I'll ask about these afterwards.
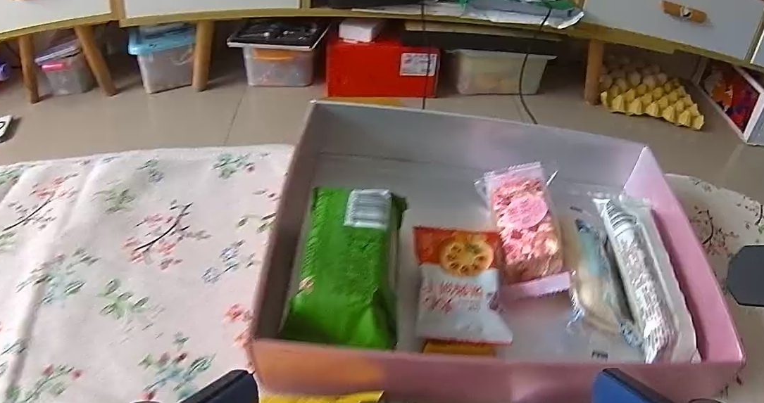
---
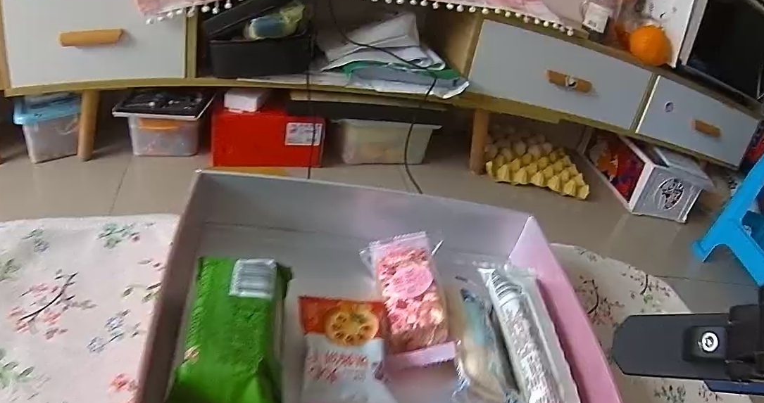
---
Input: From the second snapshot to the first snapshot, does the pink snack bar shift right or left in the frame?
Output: right
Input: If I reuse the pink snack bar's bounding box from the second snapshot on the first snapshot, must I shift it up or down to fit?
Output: up
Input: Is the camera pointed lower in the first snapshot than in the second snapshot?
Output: yes
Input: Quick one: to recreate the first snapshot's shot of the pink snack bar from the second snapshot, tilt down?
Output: yes
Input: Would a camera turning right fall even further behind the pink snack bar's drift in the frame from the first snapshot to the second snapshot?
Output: yes
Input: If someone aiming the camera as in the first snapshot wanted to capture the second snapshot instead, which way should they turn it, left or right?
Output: right
